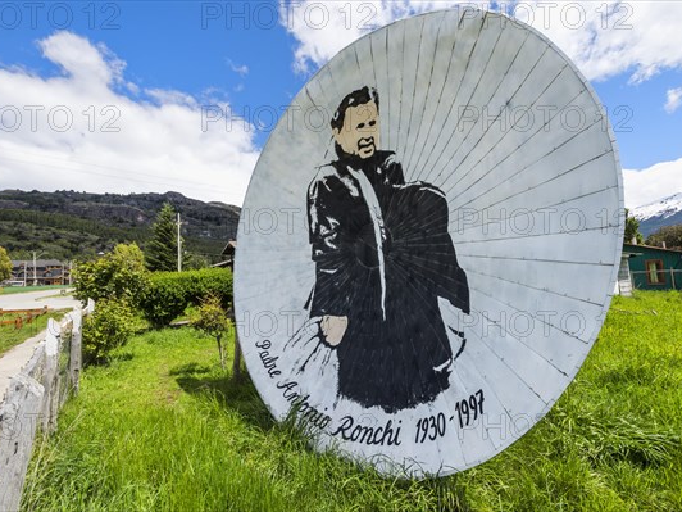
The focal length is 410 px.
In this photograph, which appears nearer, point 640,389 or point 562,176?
point 562,176

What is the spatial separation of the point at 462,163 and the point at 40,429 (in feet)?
12.6

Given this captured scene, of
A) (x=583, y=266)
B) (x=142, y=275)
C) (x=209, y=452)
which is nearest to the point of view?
(x=583, y=266)

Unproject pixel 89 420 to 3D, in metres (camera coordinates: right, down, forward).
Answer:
(-2.54, 1.65, 4.02)

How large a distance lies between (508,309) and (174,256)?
3969 cm

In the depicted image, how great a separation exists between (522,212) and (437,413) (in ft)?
4.93

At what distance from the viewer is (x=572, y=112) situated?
2.58 meters

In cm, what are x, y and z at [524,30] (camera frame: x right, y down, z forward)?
(120, -148, 272)

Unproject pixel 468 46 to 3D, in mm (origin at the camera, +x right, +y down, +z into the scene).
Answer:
(895, -1471, 2903)

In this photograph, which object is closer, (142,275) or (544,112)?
(544,112)

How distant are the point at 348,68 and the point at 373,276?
1718 millimetres

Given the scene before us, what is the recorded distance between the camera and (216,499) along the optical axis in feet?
7.90

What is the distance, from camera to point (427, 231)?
10.1ft

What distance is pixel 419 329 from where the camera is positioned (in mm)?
3099

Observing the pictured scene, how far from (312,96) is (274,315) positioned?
1.93 m

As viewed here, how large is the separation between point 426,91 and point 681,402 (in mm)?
3787

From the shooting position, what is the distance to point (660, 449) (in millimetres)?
3354

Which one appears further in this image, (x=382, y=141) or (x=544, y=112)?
(x=382, y=141)

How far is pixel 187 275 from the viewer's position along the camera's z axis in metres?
14.0

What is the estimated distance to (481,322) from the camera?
112 inches

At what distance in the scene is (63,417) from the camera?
13.6ft

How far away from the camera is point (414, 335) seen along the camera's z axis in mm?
3117

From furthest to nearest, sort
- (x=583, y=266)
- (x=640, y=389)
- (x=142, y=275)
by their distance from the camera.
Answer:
(x=142, y=275) > (x=640, y=389) > (x=583, y=266)
